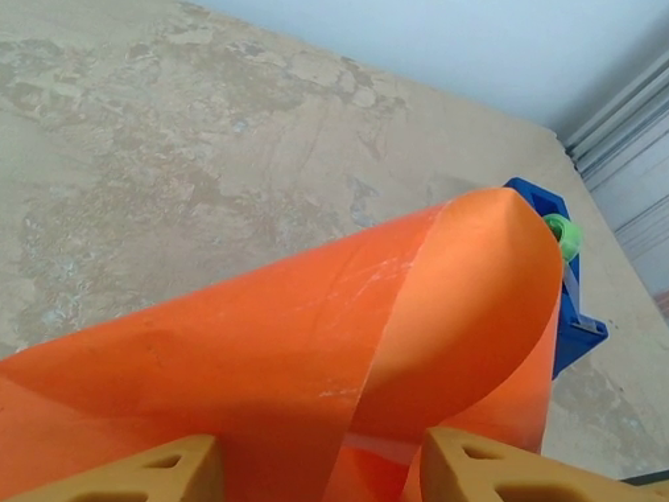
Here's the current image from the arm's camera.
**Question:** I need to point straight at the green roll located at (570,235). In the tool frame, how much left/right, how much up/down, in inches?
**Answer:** Right: 7.8 in, down: 3.2 in.

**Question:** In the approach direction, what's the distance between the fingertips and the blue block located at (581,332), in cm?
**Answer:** 23.2 cm.

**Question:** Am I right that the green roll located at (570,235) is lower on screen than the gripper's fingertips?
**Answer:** No.

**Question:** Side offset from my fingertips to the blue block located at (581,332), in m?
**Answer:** Right: 0.183 m.

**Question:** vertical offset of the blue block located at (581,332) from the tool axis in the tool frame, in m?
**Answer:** Down: 0.126 m.

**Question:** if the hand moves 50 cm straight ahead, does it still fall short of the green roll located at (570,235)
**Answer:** No.

